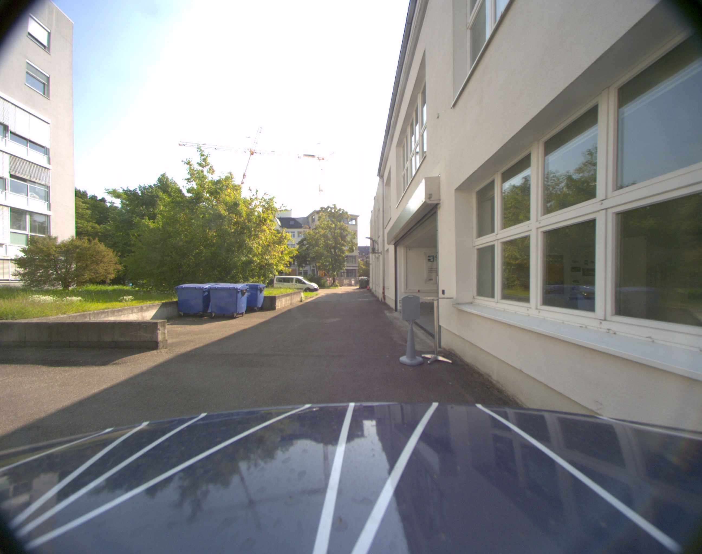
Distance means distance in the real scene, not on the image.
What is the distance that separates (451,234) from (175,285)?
48.0 ft

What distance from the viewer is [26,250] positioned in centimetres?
1515

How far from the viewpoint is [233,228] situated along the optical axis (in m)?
14.3

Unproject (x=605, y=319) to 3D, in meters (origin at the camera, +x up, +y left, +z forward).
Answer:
(-0.33, -2.10, 2.04)

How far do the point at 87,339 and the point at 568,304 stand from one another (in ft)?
32.4

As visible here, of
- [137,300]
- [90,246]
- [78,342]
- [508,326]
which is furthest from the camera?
[90,246]

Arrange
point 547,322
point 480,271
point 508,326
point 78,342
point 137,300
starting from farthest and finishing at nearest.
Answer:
point 137,300
point 78,342
point 480,271
point 508,326
point 547,322

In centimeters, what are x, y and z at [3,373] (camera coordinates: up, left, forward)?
(-164, 615, 434)

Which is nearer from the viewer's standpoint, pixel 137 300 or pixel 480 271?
pixel 480 271

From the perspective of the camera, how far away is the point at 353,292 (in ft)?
88.8

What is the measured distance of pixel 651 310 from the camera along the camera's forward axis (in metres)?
4.62

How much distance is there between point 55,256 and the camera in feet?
41.3

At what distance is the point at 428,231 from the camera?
7.41 metres

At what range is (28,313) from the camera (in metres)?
5.83

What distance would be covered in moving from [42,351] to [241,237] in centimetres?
966

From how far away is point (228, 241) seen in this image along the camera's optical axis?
14.2m

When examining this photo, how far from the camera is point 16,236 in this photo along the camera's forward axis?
48.3 feet

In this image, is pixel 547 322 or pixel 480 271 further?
pixel 480 271

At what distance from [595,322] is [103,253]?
21.7 metres

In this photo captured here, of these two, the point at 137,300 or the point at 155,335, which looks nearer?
the point at 155,335

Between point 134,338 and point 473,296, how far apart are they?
6.56 meters

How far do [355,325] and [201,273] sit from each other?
9.90m

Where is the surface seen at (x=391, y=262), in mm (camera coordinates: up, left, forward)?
(911, -2036, 12904)
